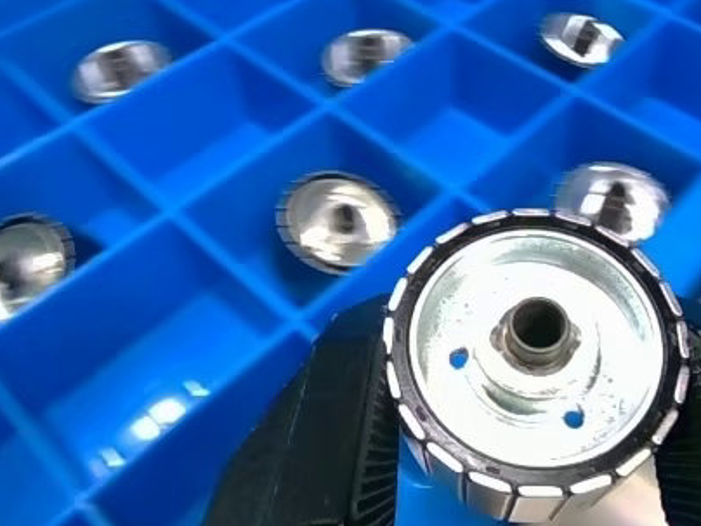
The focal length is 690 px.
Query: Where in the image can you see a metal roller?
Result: (533, 363)
